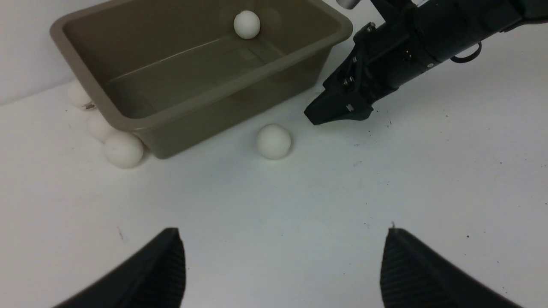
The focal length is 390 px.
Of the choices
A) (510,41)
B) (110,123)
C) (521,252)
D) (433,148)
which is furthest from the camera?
(510,41)

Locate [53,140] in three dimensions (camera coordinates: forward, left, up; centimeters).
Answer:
(45.8, 26.2, 2.2)

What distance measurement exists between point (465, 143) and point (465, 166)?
0.039m

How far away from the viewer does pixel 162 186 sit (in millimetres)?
421

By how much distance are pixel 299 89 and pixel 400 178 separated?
0.561 feet

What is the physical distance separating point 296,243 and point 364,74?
0.178 metres

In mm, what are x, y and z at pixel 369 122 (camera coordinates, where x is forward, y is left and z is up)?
(501, -122, 48)

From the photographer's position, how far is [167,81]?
1.731 ft

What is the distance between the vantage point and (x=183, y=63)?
1.819ft

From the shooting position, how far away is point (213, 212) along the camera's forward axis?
1.316ft

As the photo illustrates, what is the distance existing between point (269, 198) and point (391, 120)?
0.203 m

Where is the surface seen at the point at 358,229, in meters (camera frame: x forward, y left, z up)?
(0.397, -0.084, -0.072)

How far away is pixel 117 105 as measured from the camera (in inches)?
19.48

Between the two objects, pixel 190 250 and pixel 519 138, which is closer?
pixel 190 250

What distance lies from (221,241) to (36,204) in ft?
0.647

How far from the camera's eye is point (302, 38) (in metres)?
0.536

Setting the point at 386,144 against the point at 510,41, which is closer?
the point at 386,144

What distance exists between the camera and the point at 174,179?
0.428m

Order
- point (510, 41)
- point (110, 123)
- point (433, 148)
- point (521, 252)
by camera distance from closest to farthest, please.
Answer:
point (110, 123)
point (521, 252)
point (433, 148)
point (510, 41)

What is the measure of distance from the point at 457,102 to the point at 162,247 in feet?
1.726

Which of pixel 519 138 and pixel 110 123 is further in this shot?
pixel 519 138

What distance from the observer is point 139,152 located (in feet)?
1.387

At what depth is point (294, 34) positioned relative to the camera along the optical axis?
0.544 meters
